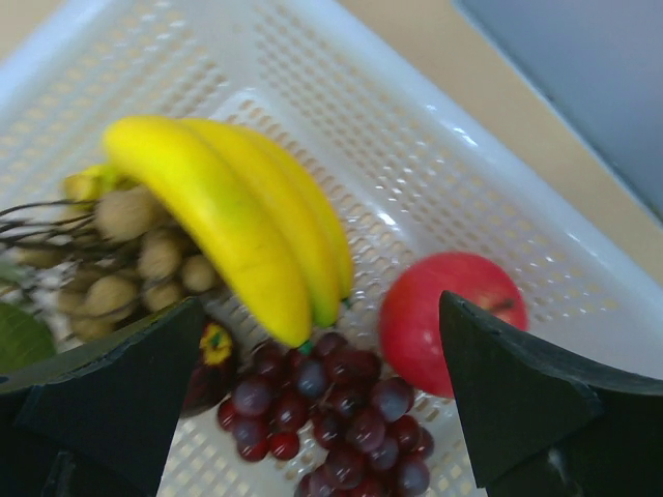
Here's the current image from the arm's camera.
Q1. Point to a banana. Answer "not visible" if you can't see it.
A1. [228, 217]

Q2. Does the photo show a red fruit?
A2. Yes.

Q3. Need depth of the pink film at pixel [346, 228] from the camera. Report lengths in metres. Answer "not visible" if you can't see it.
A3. not visible

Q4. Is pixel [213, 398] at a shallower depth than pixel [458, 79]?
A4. Yes.

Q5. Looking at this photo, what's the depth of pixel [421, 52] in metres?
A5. 0.305

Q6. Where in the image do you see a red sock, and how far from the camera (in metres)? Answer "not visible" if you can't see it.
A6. not visible

